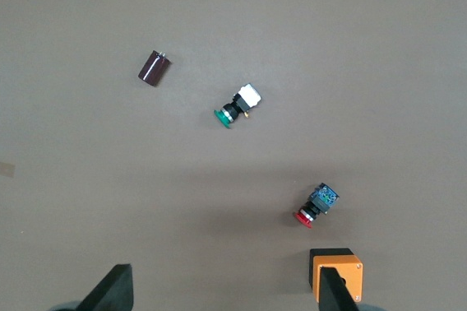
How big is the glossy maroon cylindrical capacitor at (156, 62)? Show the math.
Actual size ~ 5.3 cm
Endpoints: (146, 81), (163, 53)
Apparent size = sqrt((163 - 146)**2 + (81 - 53)**2) = 33 px
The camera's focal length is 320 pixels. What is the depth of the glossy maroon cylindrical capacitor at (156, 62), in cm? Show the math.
Distance from the camera = focal length * actual size / apparent size = 320 * 5.3 / 33 = 51.4 cm
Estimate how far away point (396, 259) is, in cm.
59.8
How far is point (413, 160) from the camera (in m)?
0.57
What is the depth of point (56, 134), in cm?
54.9
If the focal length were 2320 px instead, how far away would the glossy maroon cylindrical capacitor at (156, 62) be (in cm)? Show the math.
Distance from the camera = focal length * actual size / apparent size = 2320 * 5.3 / 33 = 372.6 cm
